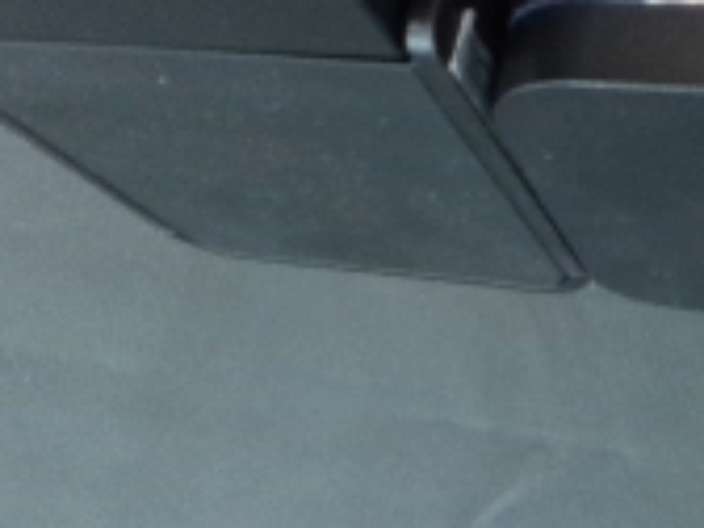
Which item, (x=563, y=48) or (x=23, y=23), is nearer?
(x=563, y=48)

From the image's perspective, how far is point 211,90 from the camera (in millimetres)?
244

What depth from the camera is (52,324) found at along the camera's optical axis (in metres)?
0.502

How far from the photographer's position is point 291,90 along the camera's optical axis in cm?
23.3

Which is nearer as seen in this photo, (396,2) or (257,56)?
(396,2)

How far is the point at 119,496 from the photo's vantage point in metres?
0.469

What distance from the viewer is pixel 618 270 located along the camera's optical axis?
28.6 centimetres

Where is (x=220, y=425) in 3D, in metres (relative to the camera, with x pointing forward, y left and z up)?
(0.465, 0.048, -0.058)

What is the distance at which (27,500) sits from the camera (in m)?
0.481

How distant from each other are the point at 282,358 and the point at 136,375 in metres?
0.060

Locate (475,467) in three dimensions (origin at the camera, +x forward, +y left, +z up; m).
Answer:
(0.407, -0.040, -0.065)

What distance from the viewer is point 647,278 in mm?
286

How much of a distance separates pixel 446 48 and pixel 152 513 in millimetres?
295

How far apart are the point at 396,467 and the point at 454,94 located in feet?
0.736

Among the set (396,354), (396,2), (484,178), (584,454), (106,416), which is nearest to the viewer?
(396,2)

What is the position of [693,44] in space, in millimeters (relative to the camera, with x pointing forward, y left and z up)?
(200, -53, 34)

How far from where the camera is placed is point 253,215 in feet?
1.035

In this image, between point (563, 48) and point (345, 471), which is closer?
point (563, 48)

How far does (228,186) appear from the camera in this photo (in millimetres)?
298

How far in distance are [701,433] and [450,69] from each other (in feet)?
0.721

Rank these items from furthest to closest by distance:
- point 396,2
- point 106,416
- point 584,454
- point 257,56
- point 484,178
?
point 106,416
point 584,454
point 484,178
point 257,56
point 396,2

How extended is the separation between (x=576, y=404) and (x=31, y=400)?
0.697ft
